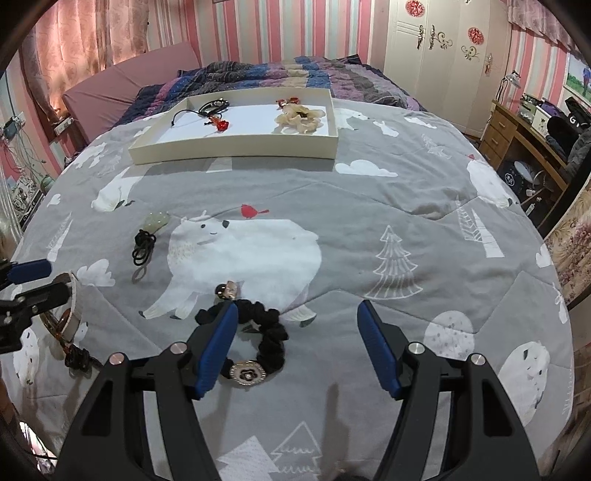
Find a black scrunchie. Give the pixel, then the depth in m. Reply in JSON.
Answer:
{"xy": [272, 333], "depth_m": 0.142}

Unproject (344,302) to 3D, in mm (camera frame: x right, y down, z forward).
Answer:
(37, 46, 169)

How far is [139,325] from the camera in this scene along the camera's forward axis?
0.496ft

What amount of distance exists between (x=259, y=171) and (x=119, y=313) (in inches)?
8.75

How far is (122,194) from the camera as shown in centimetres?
25.2

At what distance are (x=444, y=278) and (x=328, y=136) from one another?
8.08 inches

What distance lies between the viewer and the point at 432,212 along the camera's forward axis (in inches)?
8.93

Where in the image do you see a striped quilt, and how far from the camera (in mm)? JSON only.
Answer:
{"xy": [281, 74], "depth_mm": 1343}

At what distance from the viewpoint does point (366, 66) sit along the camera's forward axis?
1792 millimetres

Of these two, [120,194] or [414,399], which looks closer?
[414,399]

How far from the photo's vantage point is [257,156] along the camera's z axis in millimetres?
287

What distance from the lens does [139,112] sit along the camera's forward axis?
113.9cm

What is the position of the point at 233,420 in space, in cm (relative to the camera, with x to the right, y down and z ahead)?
(-4.2, 11.9, 11.5)

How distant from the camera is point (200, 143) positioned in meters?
0.269

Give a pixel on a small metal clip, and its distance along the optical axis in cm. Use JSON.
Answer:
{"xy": [229, 291], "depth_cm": 16.6}

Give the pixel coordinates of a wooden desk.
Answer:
[517,130]

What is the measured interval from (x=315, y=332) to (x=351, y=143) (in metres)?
0.271

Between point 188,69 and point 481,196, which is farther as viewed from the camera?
point 188,69

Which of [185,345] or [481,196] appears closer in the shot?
[185,345]

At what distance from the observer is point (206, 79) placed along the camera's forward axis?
137.7 cm

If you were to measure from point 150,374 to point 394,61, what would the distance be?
2599 millimetres

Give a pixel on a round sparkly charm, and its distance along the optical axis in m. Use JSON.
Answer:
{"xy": [246, 374], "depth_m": 0.128}
